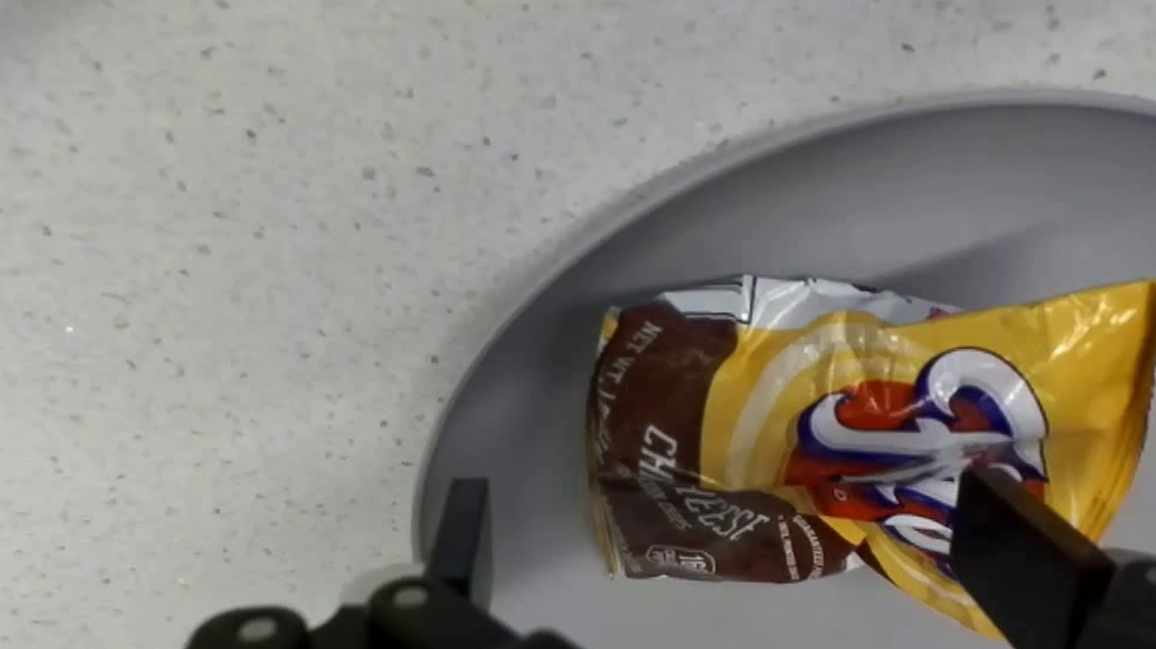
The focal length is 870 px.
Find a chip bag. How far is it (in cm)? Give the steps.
Pixel: (802, 400)
Edges: (589, 451), (1138, 459)
Apparent size = √((1138 − 589)² + (459 − 451)²) = 549 px
Actual size ≈ 11.5 cm
Distance from the camera = focal length × actual size ÷ apparent size = 870 × 11.5 ÷ 549 = 18.2 cm
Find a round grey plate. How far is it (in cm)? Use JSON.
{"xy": [992, 199], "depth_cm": 19.5}
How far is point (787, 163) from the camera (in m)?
0.19
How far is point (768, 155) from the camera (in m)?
0.19
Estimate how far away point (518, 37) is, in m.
0.17
